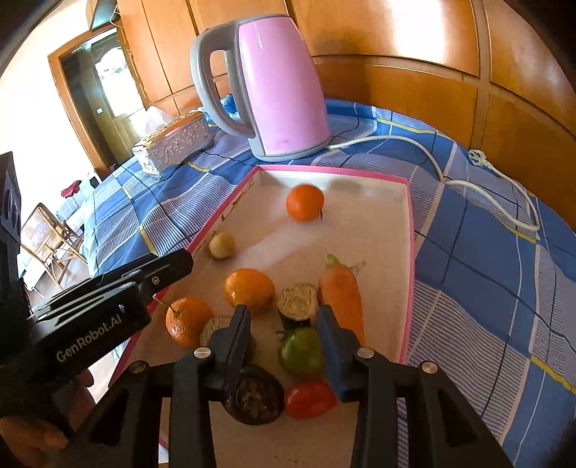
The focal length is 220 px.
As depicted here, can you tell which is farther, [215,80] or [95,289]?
[215,80]

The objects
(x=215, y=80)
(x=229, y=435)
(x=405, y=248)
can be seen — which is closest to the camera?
(x=229, y=435)

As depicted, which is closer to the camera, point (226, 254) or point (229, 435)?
point (229, 435)

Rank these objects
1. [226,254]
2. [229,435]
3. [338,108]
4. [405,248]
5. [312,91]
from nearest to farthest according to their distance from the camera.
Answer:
[229,435]
[405,248]
[226,254]
[312,91]
[338,108]

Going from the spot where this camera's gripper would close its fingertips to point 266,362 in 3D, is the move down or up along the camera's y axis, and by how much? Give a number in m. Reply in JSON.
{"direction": "down", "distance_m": 0.042}

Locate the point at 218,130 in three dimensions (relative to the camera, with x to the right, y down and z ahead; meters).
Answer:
(-0.167, -0.314, 0.499)

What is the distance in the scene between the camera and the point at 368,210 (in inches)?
8.49

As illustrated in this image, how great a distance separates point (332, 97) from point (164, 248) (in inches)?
17.43

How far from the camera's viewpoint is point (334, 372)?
7.3 centimetres

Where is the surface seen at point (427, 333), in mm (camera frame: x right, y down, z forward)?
(110, 63, 134)

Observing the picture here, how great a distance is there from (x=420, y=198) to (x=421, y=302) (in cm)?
13.1

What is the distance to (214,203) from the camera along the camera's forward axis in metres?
0.286

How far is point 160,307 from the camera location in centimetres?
16.4

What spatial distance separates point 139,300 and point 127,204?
41.7 centimetres

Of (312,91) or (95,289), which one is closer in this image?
(95,289)

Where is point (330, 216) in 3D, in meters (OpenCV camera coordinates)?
(0.049, -0.035, 0.222)

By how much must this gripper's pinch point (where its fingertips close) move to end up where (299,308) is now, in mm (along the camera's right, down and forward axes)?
(10, 1, 11)

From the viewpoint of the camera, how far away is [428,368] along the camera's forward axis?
0.061 meters

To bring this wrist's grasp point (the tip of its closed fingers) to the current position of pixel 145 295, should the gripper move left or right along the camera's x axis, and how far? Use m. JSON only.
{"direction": "left", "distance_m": 0.071}

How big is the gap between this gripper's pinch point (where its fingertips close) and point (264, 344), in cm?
4.1

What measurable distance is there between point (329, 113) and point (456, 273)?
0.403m

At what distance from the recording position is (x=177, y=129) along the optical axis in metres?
0.381

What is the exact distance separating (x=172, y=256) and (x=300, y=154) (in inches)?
9.89

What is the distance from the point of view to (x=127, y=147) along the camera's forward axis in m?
2.819

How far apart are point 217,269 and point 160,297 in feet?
0.198

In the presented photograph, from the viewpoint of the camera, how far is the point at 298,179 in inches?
10.08

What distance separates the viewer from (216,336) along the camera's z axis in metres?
0.088
